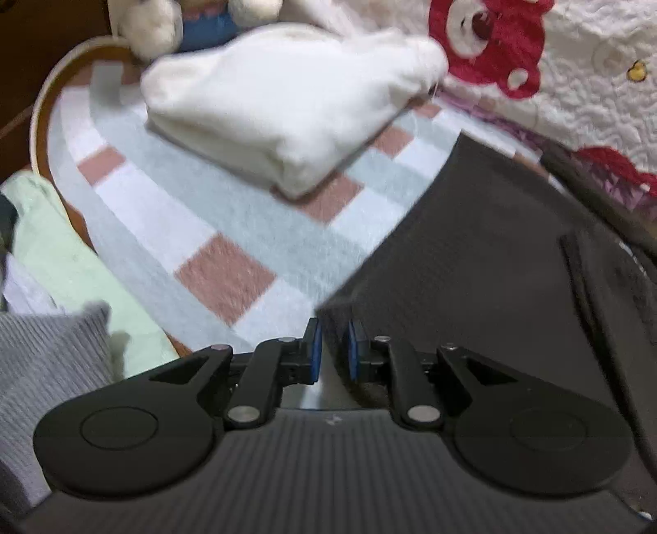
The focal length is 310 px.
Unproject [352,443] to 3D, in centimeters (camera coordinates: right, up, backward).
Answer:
(0.4, -3.7, -5.4)

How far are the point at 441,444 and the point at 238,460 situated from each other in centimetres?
4.0

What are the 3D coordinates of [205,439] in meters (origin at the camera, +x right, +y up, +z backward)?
(-0.026, -0.036, -0.050)

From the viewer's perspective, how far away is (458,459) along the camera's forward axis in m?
0.046

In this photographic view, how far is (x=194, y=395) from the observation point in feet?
0.212

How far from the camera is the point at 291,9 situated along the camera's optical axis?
0.411 m

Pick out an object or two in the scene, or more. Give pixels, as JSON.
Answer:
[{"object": "dark sweater", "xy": [492, 255]}]

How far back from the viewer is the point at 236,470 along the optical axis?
0.145ft

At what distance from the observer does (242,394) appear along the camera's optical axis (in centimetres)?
6.9

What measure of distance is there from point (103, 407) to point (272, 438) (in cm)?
4.3

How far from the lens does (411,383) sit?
0.246 feet

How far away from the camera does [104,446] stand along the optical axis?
4.0 cm

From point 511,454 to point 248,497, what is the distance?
0.161ft

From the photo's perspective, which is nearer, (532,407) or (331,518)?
(331,518)

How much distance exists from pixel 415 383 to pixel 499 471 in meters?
0.037

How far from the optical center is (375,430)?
0.057 meters

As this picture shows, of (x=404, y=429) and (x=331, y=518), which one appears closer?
(x=331, y=518)

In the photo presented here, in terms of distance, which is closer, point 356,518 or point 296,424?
point 356,518
